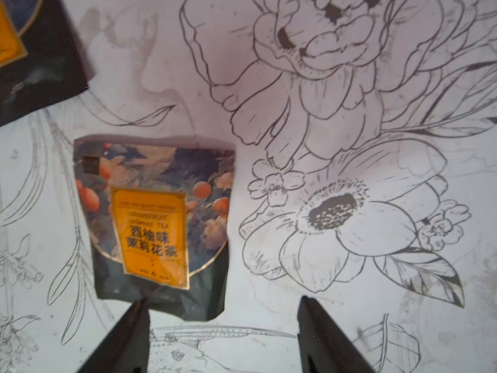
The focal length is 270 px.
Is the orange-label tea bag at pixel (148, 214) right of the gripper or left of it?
Left.
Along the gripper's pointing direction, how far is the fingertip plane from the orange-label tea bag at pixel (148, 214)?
4.1 centimeters.
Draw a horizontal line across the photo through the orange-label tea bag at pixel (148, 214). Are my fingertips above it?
No.
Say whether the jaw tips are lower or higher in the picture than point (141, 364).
Higher.
